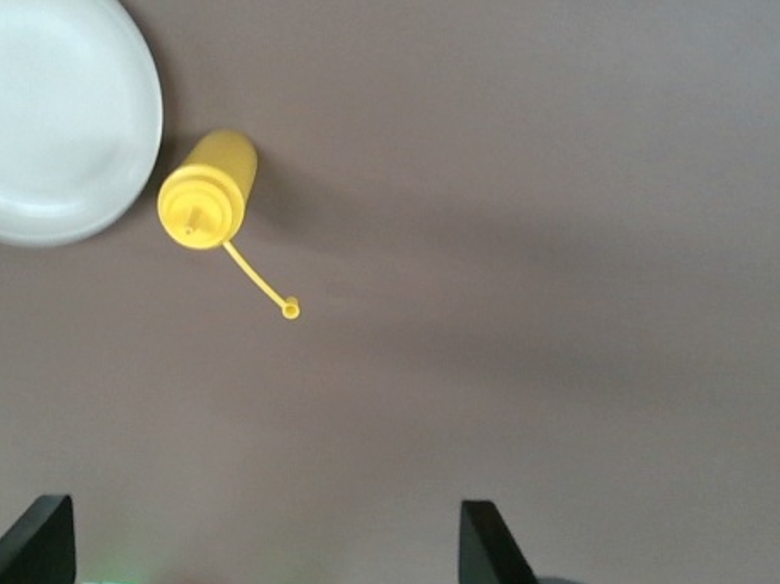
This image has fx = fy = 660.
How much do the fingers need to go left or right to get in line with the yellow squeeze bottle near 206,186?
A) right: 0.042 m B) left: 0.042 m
B)
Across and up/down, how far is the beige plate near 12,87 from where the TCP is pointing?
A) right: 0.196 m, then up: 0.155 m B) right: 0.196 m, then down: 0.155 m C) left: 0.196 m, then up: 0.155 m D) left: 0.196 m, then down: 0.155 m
C)
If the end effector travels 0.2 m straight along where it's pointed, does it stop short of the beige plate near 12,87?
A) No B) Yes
B)
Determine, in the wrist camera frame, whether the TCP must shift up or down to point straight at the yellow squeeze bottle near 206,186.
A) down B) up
B)
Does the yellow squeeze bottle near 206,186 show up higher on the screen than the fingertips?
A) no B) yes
B)
